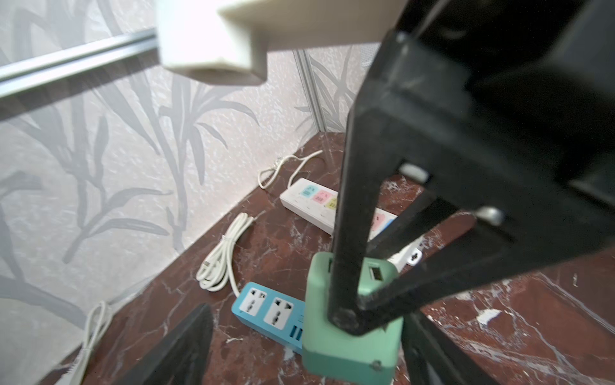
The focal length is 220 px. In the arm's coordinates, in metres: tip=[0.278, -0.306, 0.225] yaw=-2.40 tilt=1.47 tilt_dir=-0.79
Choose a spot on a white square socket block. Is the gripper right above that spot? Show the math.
White square socket block: at (278, 313)
Where the gripper would land: (304, 316)
Offset right in the image ≈ -0.098 m
Offset up in the image ≈ 0.113 m
Image right, in the arm's axes = (cos(yaw), sin(yaw)) = (cos(-2.40), sin(-2.40)) = (-0.737, -0.675)
Image up, in the arm's axes = (-sin(yaw), cos(yaw)) = (0.675, -0.737)
Move = offset right × image right + offset up × image up = -0.098 × (-0.737, -0.675) + 0.113 × (0.675, -0.737) = (0.149, -0.017) m
New position = tip + move = (0.278, -0.306) + (0.149, -0.017) = (0.427, -0.323) m
Distance to move = √(0.149² + (-0.017)²) = 0.150 m
Lined up (within 0.02 m)? 0.150 ≥ 0.02, so no
